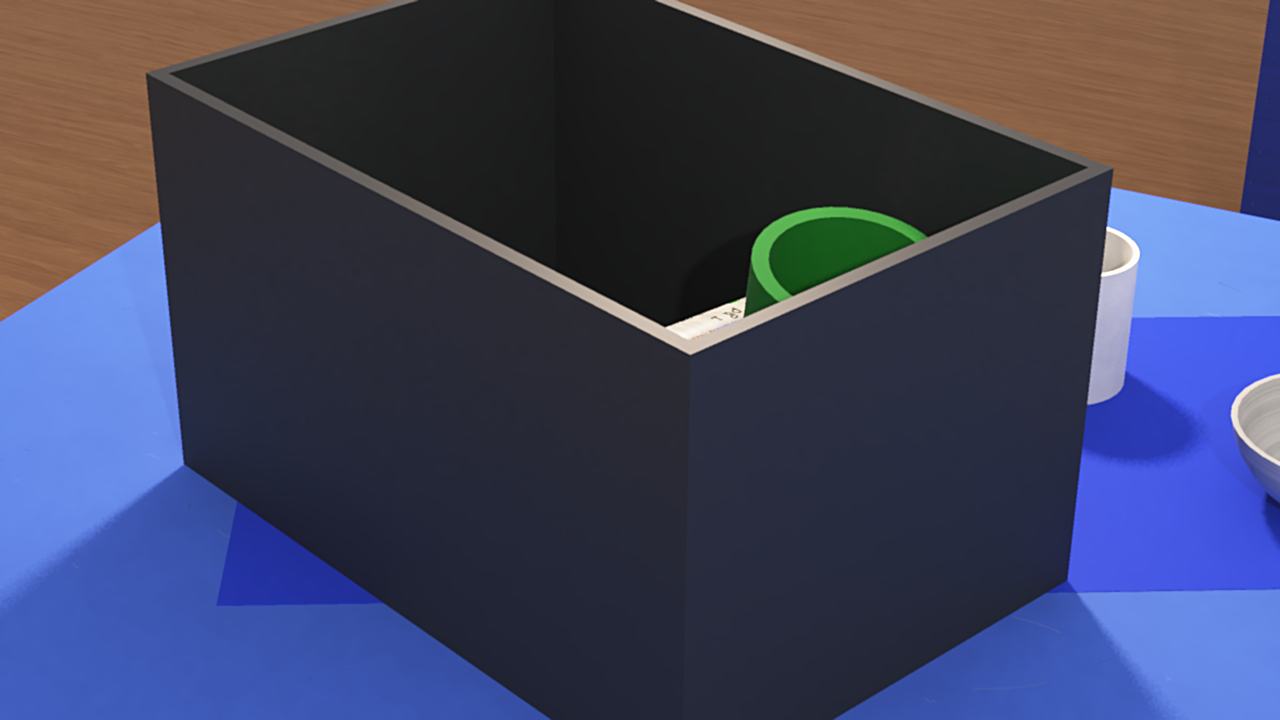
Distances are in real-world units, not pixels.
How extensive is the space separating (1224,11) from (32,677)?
3322mm

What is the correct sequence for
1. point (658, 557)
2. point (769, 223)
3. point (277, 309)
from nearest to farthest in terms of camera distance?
point (658, 557) < point (277, 309) < point (769, 223)

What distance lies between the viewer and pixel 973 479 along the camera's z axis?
1085 millimetres

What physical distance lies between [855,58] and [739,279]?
265.8 centimetres

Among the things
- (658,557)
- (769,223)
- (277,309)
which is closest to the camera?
(658,557)

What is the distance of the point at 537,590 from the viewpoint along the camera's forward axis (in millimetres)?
1049

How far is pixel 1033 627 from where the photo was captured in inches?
44.95

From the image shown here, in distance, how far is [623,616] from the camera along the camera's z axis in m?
1.006

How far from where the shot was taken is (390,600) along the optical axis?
114.9 cm

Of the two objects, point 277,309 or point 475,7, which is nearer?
point 277,309

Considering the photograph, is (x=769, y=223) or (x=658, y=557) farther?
(x=769, y=223)

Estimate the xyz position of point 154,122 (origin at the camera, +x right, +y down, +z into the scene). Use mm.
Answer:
(-236, -115, 1169)

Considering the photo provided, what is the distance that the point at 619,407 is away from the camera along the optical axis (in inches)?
37.82

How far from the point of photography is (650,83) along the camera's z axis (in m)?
1.278

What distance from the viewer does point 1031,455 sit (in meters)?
1.111

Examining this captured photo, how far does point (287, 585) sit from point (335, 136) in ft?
0.782

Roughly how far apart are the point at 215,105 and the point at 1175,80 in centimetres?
289.7

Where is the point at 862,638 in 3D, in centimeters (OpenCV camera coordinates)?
(9.9, 12.4, 107.0)

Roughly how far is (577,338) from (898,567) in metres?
0.200

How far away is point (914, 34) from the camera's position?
13.044ft

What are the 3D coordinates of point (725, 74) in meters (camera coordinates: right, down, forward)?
(0.044, -0.146, 1.231)

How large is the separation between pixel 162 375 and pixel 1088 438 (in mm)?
513
